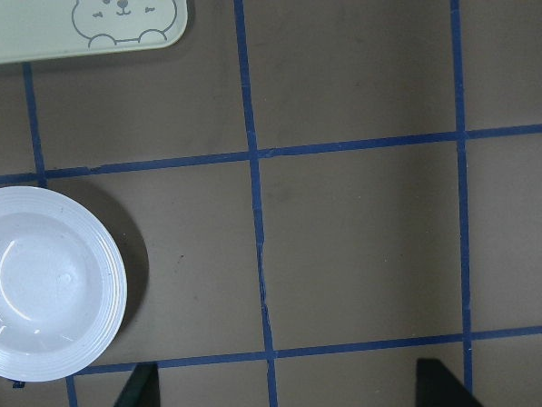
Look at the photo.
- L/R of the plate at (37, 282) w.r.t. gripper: Left.
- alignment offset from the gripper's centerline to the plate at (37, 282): 26.5 cm to the left, then 5.5 cm down.
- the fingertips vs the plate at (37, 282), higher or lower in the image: Lower.
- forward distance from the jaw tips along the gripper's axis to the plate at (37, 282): 32.8 cm.
